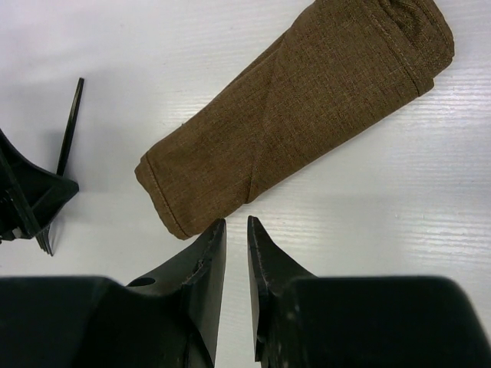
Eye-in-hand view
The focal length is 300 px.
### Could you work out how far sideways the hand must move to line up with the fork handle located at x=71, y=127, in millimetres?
177 mm to the left

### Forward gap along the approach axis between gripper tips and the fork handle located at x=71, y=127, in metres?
~0.169 m

